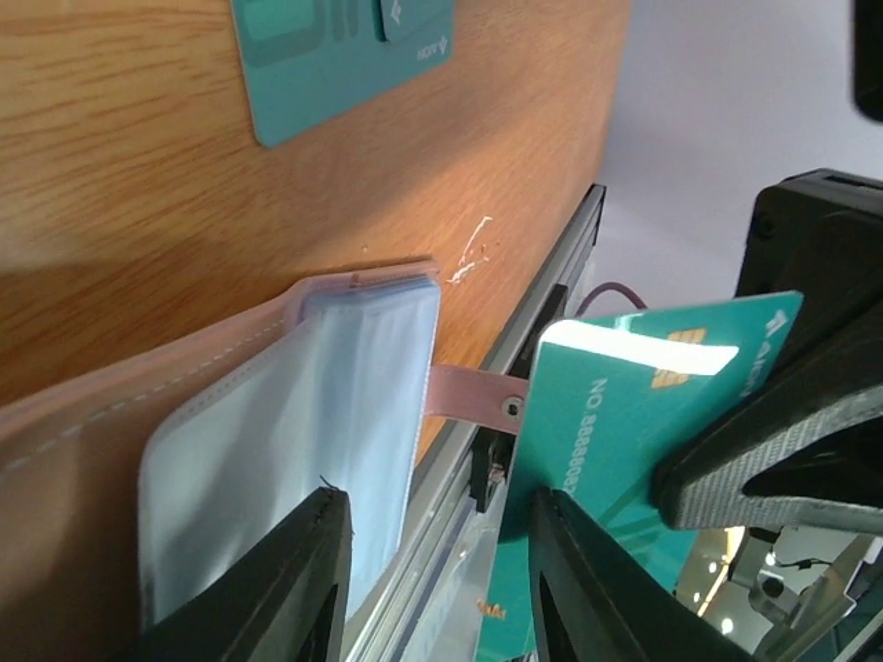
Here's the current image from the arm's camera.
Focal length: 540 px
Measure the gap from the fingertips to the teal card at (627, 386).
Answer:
Around 3.9 cm to the teal card at (627, 386).
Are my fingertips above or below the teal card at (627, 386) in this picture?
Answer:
In the picture, the fingertips are below the teal card at (627, 386).
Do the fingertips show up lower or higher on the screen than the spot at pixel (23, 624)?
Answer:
In the image, the fingertips appear higher than the spot at pixel (23, 624).
